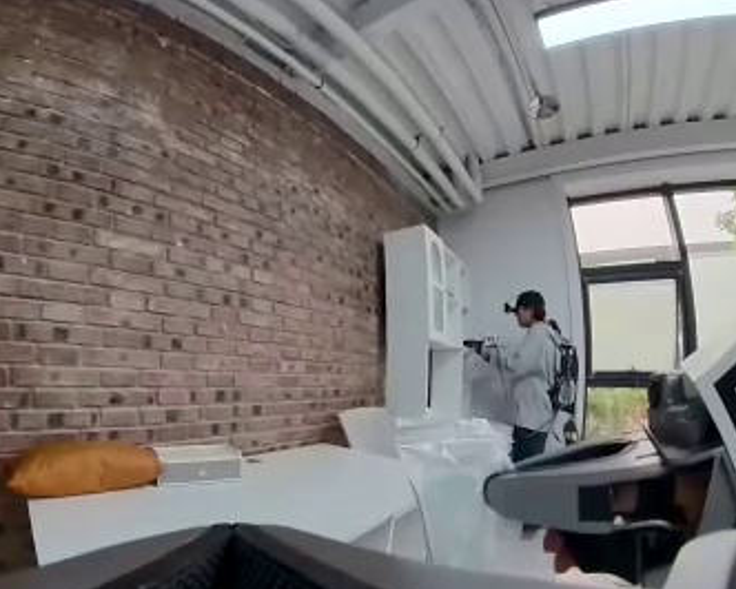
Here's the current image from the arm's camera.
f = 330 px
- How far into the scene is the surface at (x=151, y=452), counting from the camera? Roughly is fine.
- It's 65 centimetres away.
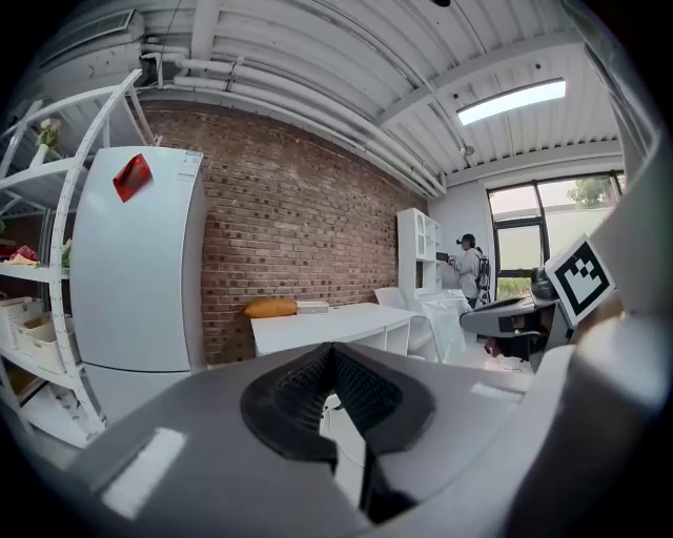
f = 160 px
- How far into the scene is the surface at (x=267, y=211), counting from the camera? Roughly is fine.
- It's 119 centimetres away.
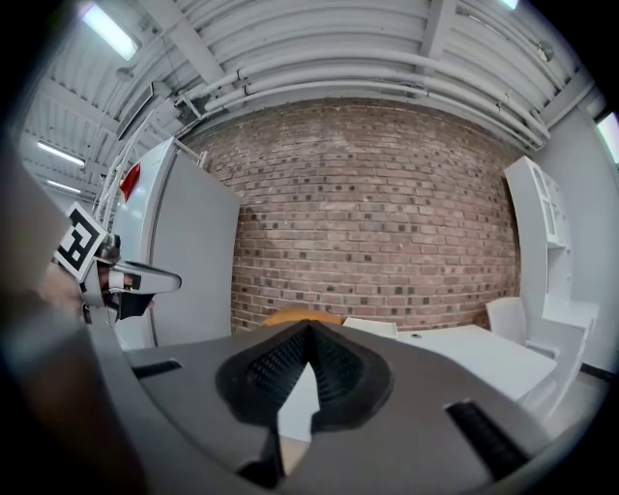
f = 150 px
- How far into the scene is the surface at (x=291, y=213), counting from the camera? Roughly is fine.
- It's 89 centimetres away.
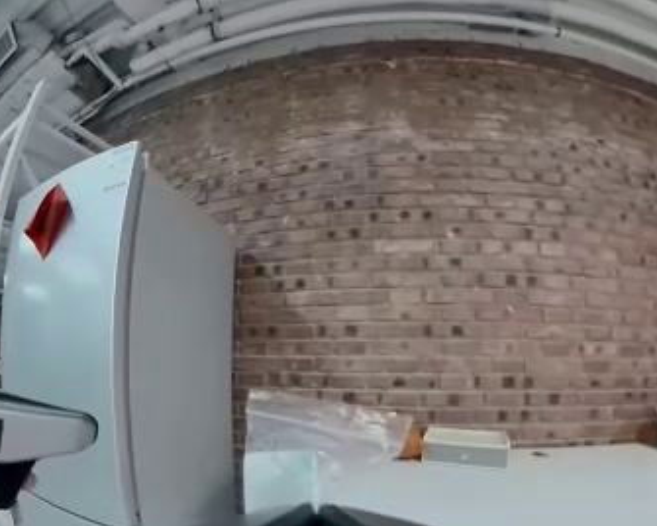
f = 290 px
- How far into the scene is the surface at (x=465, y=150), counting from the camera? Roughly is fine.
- It's 117 centimetres away.
